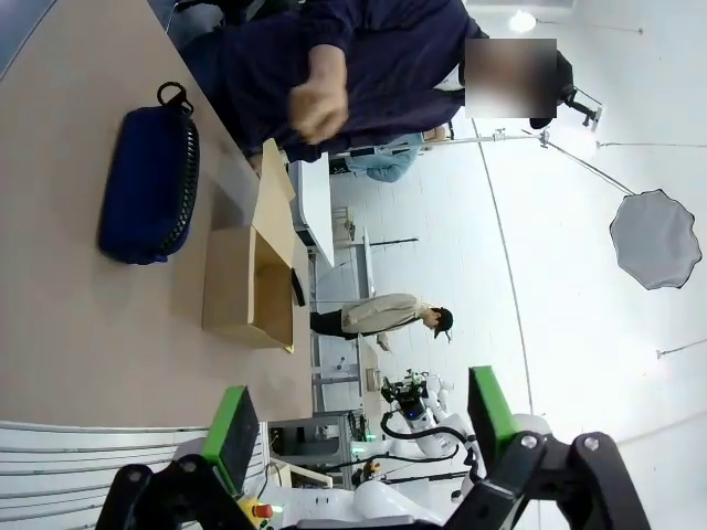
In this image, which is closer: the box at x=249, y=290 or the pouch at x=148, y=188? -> the pouch
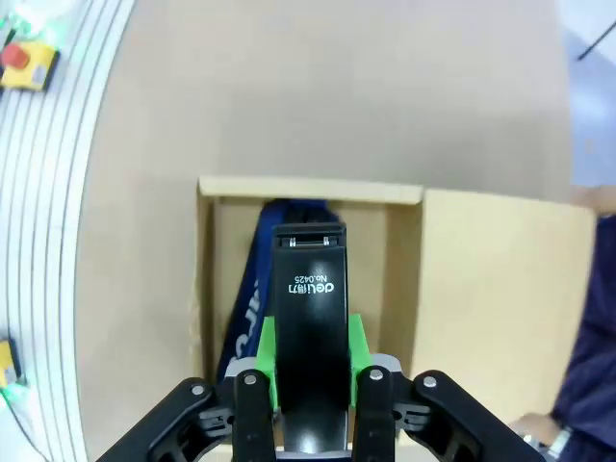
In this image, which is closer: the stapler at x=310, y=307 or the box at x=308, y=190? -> the stapler
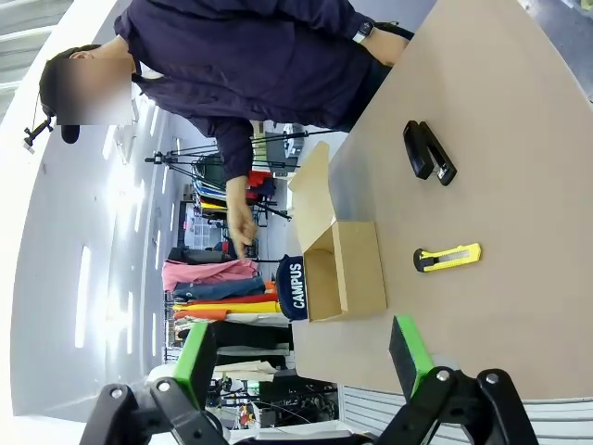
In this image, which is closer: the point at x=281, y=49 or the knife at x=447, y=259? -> the knife at x=447, y=259
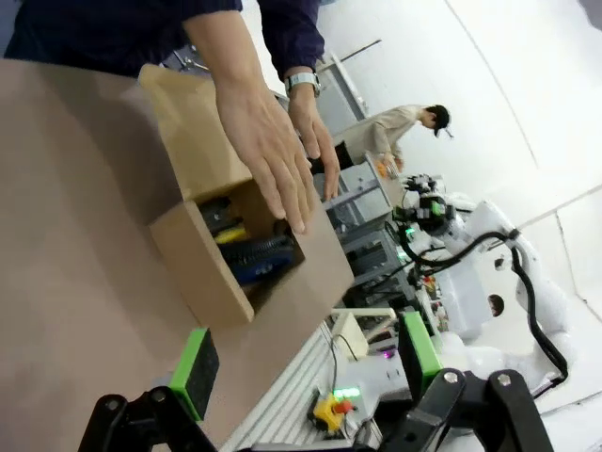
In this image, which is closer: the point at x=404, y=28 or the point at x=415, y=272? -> the point at x=415, y=272
